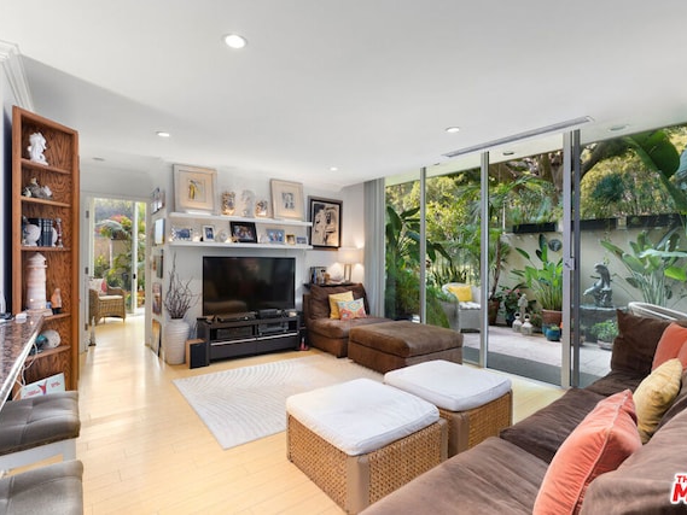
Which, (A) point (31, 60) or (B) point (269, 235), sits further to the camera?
(B) point (269, 235)

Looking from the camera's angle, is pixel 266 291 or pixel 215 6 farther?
pixel 266 291

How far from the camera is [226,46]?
200 centimetres

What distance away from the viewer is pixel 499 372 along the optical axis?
13.3ft

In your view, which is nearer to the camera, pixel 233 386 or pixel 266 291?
pixel 233 386

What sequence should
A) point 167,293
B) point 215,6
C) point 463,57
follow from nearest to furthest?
point 215,6, point 463,57, point 167,293

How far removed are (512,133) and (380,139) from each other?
1239mm

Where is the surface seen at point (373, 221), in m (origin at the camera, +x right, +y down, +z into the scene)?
(0.48, -0.58, 5.68)

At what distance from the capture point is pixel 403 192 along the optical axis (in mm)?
5373

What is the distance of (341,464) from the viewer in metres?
1.80

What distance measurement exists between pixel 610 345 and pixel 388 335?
2.08m

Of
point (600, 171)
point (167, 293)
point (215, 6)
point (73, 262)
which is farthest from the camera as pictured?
point (167, 293)

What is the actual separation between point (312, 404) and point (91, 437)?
1.73 meters

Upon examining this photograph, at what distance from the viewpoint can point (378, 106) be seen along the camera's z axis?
2807 millimetres

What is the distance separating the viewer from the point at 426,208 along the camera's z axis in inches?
198

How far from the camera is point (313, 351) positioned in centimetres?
490

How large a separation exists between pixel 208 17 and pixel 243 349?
143 inches

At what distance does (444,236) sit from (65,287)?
13.4 ft

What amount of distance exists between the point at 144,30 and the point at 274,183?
340cm

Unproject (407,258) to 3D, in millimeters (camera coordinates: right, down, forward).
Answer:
(952, 19, 5279)

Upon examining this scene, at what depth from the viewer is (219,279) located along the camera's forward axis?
4587 millimetres

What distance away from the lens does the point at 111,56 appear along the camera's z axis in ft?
6.93

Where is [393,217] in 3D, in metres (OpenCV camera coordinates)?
(0.77, -0.62, 5.52)
